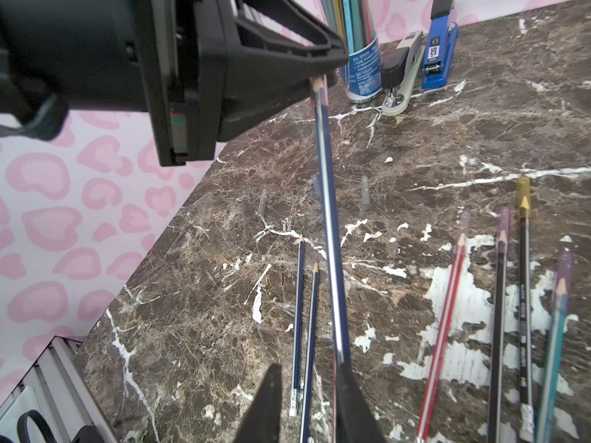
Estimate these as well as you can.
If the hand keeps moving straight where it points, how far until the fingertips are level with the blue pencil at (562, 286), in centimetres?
~9.4 centimetres.
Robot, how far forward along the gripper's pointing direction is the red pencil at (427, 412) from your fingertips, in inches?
~2.0 inches.
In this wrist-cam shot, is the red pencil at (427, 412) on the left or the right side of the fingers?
Right.
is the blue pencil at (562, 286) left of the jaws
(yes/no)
No.
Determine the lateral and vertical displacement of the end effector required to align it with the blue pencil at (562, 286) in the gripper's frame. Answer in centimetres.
19.1 centimetres to the right, 3.3 centimetres down.
